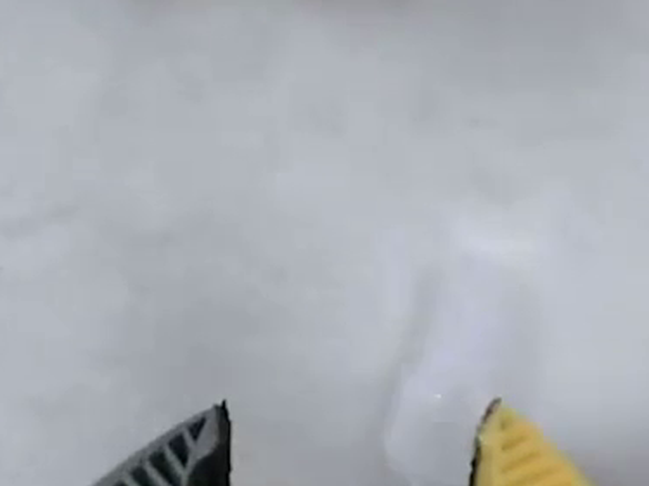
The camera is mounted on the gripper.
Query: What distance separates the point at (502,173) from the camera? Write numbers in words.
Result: Sixteen centimetres
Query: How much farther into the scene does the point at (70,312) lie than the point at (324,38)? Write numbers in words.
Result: Four centimetres
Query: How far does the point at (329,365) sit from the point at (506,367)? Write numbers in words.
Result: Four centimetres
